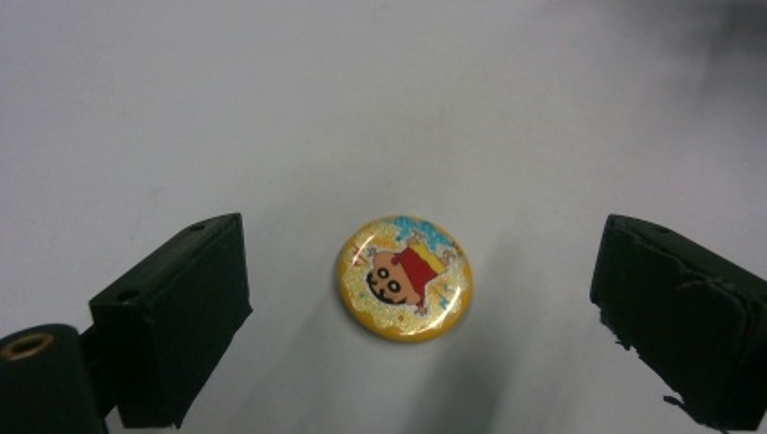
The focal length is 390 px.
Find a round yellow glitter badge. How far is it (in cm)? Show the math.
Position in the image: (404, 264)
Edge pixels: (339, 279), (471, 279)
Span in pixels = 471 − 339 = 132 px
Actual span ≈ 4.4 cm
Distance = focal length × actual span ÷ span in pixels = 390 × 4.4 ÷ 132 = 13.0 cm
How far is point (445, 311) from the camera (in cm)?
12.4
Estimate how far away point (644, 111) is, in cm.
18.8
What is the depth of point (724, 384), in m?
0.06
